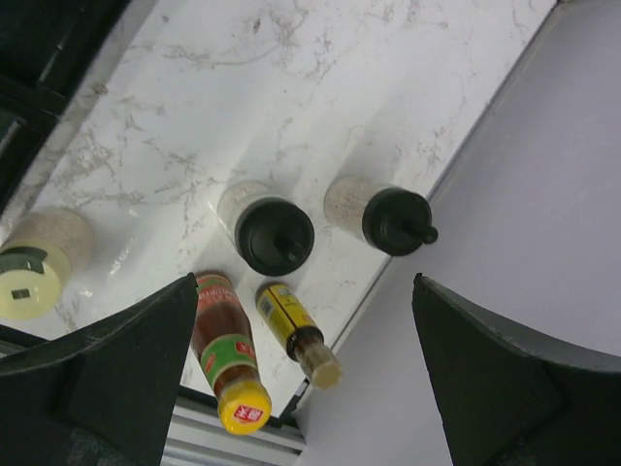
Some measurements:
Q: How long would a straight line from the cream-lidded jar @ (34, 263) to the point at (58, 52) be? Answer in a sentence.
A: The distance separating the cream-lidded jar @ (34, 263) and the point at (58, 52) is roughly 0.153m.
Q: Please determine whether the cream-lidded jar @ (34, 263) is closer to the camera than the small yellow-labelled bottle @ (292, 327).
A: yes
Q: Give an estimate of the distance between the point at (541, 403) and the red sauce bottle @ (225, 356). Answer in a sentence.
A: In the real scene, the point at (541, 403) and the red sauce bottle @ (225, 356) are separated by 0.230m, point to point.
Q: Based on this photo, what's the distance between the point at (298, 222) and the small yellow-labelled bottle @ (292, 327)? Answer in a sentence.
A: The Euclidean distance from the point at (298, 222) to the small yellow-labelled bottle @ (292, 327) measures 0.102m.
